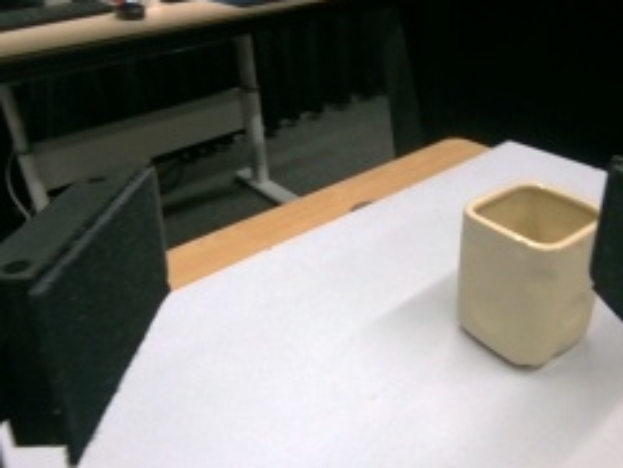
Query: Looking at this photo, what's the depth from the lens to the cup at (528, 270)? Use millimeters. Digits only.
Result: 357
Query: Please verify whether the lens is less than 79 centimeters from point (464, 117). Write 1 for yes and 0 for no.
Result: 0
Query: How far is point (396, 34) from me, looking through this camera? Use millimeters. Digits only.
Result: 1584
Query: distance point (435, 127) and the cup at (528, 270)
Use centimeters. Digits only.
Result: 124.7
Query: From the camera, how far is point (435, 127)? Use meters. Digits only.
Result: 1.545
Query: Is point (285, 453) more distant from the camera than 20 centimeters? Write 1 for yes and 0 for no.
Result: 1
